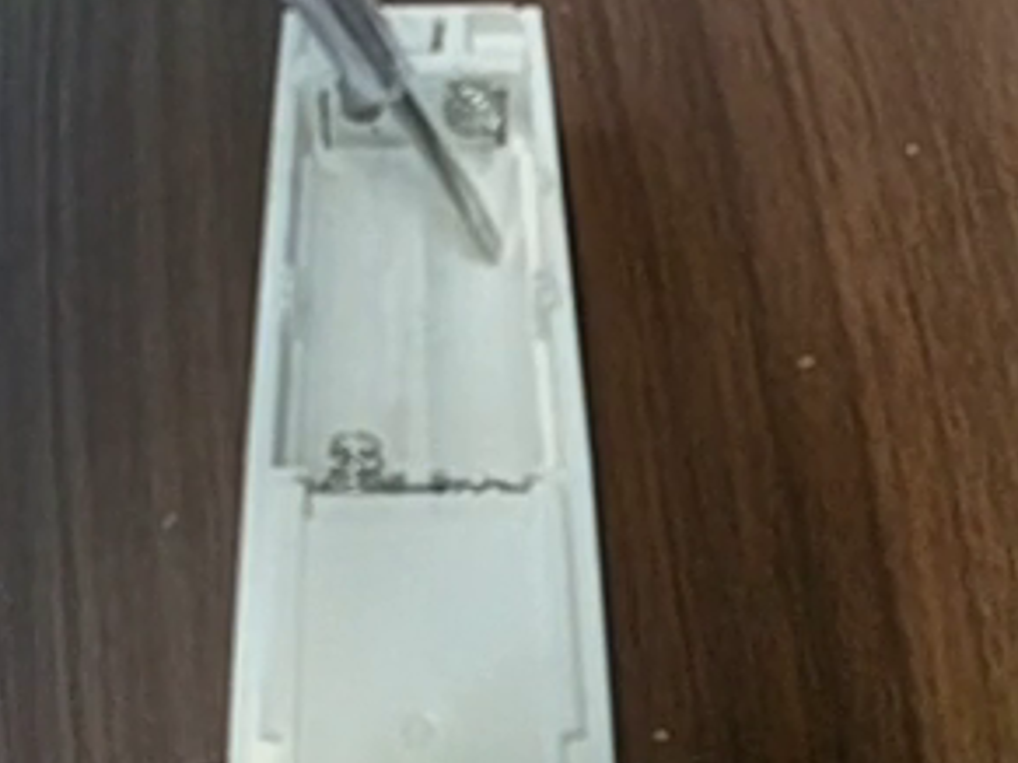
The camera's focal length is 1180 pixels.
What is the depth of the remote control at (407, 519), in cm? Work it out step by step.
True size ≈ 2.8 cm
Edge pixels: (243, 529), (592, 509)
Size in pixels = √((592 - 243)² + (529 - 509)²) = 350 px
Distance = focal length × true size / size in pixels = 1180 × 2.8 / 350 = 9.4 cm
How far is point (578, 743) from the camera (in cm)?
8.0
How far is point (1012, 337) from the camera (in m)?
0.103
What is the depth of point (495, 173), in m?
0.120
